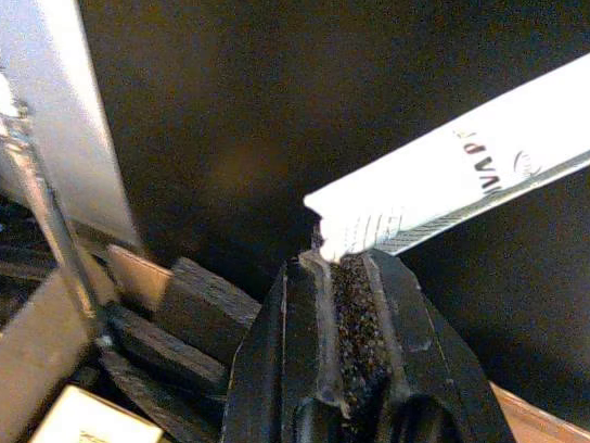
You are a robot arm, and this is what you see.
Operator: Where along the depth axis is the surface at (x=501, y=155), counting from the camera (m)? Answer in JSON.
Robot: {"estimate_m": 0.085}
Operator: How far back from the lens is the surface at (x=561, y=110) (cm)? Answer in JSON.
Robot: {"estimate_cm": 8.2}
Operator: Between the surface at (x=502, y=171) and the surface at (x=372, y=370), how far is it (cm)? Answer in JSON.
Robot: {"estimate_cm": 4.7}
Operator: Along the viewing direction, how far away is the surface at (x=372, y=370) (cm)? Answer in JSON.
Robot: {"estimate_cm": 6.6}
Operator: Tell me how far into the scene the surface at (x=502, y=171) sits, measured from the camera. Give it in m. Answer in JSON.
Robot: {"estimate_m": 0.085}
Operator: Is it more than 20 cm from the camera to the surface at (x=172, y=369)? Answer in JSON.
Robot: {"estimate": true}
